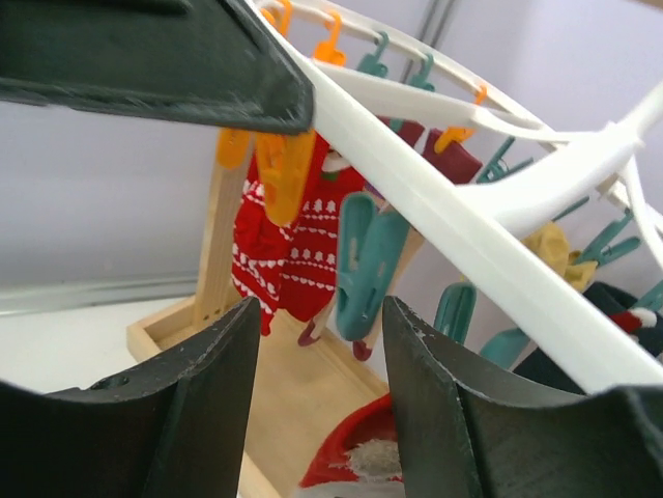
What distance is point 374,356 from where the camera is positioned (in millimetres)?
673

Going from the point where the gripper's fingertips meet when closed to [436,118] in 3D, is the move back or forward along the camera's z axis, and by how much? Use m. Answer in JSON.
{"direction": "forward", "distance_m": 0.090}

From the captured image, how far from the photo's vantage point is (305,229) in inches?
16.35

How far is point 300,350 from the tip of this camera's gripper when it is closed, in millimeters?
513

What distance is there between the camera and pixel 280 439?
527mm

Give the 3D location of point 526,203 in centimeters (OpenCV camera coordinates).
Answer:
(7.1, -1.8, 14.6)

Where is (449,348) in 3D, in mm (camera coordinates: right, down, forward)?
(28, 23, 97)

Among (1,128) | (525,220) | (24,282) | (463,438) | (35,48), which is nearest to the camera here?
(463,438)

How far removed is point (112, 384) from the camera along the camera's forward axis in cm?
7.3

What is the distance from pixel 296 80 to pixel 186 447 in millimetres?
81

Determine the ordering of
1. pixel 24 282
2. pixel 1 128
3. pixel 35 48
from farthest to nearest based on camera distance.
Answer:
pixel 24 282 → pixel 1 128 → pixel 35 48

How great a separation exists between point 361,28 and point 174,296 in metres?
0.516

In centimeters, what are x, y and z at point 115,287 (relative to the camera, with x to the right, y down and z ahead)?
(-34.6, 5.7, 64.5)

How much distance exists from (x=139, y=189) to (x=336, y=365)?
40.8 cm

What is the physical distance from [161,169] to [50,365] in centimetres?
30.4

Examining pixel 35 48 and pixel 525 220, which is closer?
pixel 35 48

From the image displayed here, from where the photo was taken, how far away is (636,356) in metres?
0.089

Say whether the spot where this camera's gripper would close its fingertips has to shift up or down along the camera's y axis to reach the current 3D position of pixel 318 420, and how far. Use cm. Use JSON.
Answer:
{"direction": "down", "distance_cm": 21.4}

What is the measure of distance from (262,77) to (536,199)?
4.34 inches

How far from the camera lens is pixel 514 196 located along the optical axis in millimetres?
145

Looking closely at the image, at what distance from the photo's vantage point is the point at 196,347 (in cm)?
9.5

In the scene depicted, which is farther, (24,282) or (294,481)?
(24,282)

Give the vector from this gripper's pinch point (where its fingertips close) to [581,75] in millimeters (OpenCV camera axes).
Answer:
(290, -223, 310)

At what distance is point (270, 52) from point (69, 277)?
0.704 meters

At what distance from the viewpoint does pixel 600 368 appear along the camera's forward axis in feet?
0.304

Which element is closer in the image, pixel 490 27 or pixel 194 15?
pixel 194 15

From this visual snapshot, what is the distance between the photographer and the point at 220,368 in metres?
0.089
